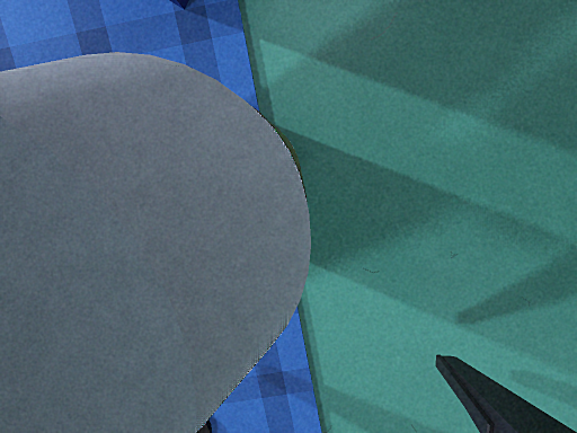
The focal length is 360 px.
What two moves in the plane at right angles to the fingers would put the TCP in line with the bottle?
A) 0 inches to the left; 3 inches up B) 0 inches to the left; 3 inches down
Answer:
A)
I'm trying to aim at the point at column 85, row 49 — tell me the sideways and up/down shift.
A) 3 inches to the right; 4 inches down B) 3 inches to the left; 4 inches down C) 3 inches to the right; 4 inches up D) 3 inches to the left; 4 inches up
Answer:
D)
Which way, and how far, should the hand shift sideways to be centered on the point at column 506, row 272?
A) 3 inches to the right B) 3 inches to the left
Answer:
A)
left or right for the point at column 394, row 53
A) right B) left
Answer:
A)
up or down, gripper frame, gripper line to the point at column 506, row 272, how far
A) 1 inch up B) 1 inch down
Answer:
A)
